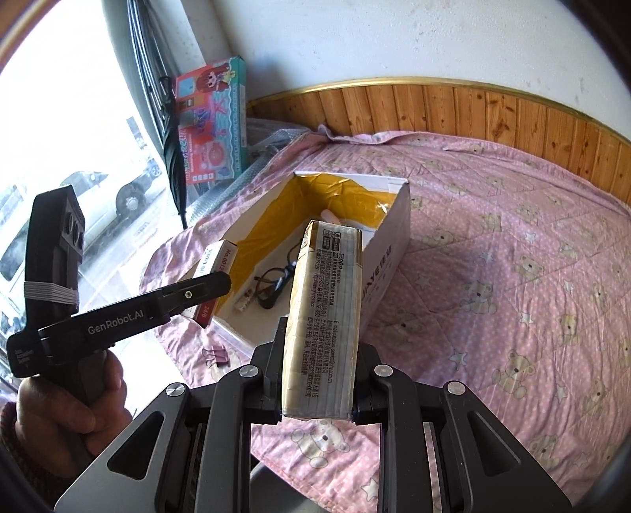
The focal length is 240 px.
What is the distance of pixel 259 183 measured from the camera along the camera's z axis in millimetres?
669

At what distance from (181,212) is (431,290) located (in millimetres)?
670

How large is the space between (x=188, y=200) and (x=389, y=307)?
0.844 meters

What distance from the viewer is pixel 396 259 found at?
32.9 centimetres

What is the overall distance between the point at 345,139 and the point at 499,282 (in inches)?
24.35

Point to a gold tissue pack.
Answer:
(323, 323)

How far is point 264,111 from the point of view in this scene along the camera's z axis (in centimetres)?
84.7

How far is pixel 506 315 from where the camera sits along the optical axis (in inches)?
9.52

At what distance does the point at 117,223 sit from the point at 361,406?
16.038 feet

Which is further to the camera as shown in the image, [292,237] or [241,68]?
[241,68]

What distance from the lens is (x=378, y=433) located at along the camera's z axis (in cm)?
20.0

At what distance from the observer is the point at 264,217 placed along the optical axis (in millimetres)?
395

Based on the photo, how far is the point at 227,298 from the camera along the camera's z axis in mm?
380

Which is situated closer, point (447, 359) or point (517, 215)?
point (447, 359)

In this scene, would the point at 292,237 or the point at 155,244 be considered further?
the point at 155,244

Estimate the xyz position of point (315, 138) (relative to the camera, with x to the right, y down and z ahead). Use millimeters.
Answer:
(8, -397, 717)

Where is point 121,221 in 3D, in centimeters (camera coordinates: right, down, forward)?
(-349.9, -72.3, 339.2)

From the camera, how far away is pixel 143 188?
11.799 feet
